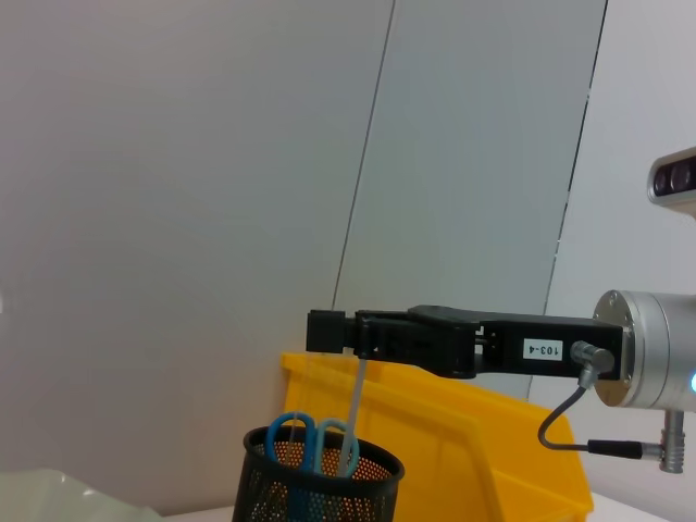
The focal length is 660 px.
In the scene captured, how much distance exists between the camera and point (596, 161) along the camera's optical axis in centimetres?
86.6

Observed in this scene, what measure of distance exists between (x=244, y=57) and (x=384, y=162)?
0.176 m

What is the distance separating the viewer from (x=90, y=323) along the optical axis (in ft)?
1.361

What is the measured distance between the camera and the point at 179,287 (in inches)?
18.00

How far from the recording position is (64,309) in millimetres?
402

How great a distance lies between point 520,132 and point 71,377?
0.565 metres

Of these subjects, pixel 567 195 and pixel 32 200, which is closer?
pixel 32 200

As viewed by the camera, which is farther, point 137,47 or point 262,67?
point 262,67

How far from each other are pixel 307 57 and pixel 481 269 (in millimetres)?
342

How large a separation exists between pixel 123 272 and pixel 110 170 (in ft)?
0.214

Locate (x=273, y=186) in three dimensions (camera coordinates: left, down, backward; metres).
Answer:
(0.052, -0.060, -0.506)

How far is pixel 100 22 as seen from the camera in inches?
15.54

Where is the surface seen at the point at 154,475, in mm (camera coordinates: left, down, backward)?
(129, 147, -464)

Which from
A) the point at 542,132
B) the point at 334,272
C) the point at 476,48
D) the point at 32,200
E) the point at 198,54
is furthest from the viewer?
the point at 542,132

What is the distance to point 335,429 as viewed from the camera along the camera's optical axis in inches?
14.62

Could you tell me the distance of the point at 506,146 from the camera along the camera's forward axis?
0.753 meters

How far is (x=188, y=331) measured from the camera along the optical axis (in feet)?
1.533
